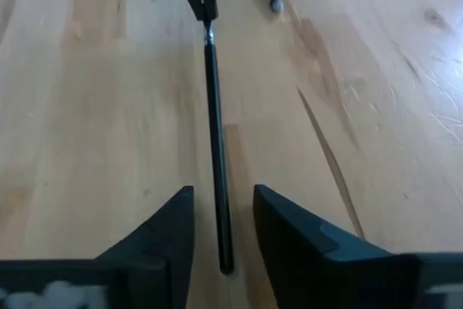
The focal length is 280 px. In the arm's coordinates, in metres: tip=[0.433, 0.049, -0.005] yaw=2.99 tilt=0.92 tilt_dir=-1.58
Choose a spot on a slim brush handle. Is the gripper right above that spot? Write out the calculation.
Slim brush handle: pixel (213, 80)
Going straight down, the gripper lands at: (230, 203)
Error right in the picture ≈ -0.006 m
Error up in the picture ≈ 0.065 m
Picture right, in the arm's axes = (cos(yaw), sin(yaw)) = (cos(2.99), sin(2.99)) = (-0.989, 0.151)
Picture up, in the arm's axes = (-sin(yaw), cos(yaw)) = (-0.151, -0.989)
Move = error right * picture right + error up * picture up = -0.006 * (-0.989, 0.151) + 0.065 * (-0.151, -0.989) = (-0.004, -0.065) m
New position = tip + move = (0.433, 0.049) + (-0.004, -0.065) = (0.429, -0.016) m
Length of the move = sqrt((-0.004)^2 + (-0.065)^2) = 0.065 m
Lined up (within 0.02 m)? 0.065 >= 0.02, so no
